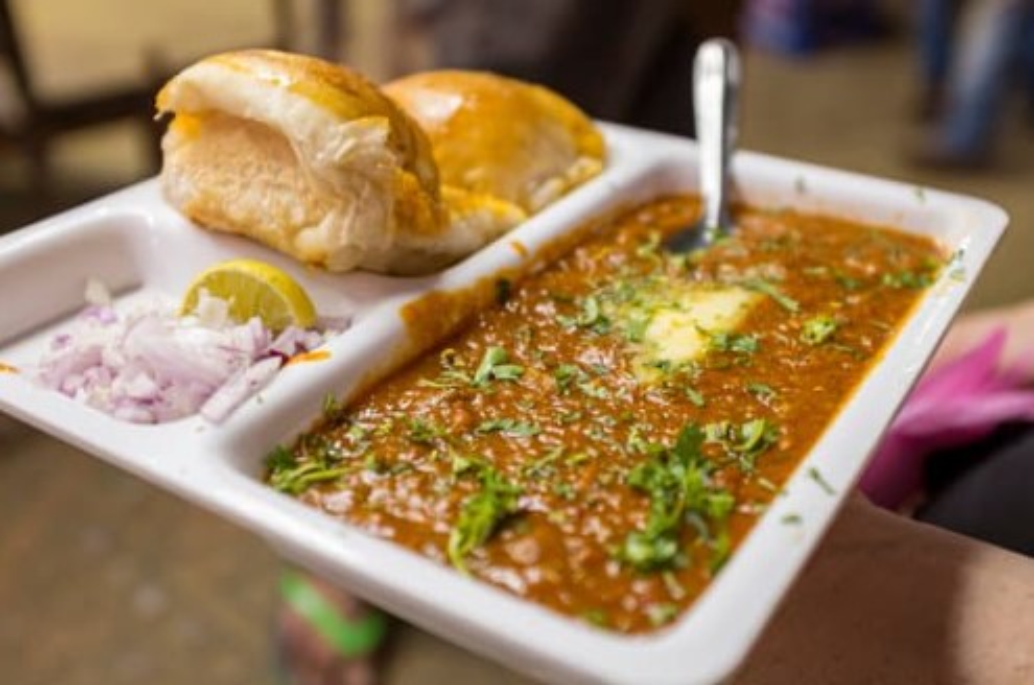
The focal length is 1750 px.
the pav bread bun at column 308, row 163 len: 3.9 inches
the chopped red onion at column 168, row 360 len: 3.1 inches
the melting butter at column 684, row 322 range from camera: 19.4 inches
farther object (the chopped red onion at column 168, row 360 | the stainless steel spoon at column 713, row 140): The stainless steel spoon
